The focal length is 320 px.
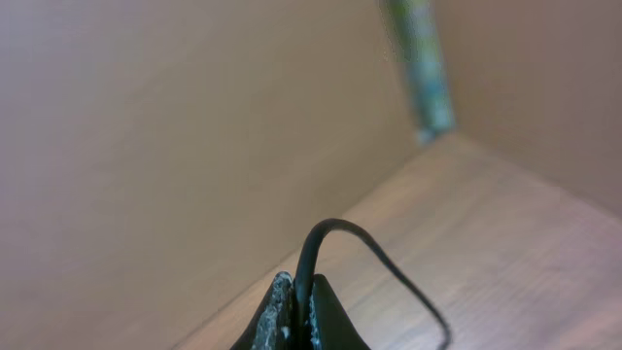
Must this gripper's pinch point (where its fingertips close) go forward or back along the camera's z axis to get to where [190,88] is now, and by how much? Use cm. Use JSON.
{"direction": "forward", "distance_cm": 27.1}

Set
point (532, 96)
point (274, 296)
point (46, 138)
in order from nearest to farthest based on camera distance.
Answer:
point (274, 296) → point (46, 138) → point (532, 96)

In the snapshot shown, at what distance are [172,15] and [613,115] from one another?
1.546 ft

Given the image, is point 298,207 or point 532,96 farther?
point 298,207

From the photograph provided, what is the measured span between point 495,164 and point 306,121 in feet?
1.05

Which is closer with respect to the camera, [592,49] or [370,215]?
[592,49]

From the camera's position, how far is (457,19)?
404 mm

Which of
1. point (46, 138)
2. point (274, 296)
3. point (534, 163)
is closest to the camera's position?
point (274, 296)

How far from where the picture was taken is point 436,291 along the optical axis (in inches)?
17.41

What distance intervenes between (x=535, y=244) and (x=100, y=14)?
579 mm

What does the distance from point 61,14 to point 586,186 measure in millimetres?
626

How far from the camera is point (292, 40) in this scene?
0.39 meters

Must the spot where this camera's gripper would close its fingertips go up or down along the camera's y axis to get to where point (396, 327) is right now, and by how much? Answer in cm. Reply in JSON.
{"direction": "down", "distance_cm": 17.9}

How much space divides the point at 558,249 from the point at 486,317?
13.0 centimetres

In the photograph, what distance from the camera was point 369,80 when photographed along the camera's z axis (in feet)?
1.53

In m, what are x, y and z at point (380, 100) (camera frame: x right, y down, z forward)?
(0.113, -0.114, 0.490)

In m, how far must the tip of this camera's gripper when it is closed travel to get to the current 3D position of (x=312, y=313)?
0.03

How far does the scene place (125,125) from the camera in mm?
354

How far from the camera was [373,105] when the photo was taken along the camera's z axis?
0.49 metres

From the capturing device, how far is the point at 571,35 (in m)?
0.31

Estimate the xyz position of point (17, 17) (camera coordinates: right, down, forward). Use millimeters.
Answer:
(-257, -137, 277)

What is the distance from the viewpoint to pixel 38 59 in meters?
0.30

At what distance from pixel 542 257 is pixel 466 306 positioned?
11.8cm

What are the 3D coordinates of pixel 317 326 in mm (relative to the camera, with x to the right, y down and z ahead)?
(2, 31, 64)

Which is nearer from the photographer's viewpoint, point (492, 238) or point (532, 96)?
point (532, 96)

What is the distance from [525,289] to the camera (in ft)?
1.30

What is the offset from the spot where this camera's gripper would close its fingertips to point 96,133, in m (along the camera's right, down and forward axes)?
(-0.233, -0.079, 0.250)
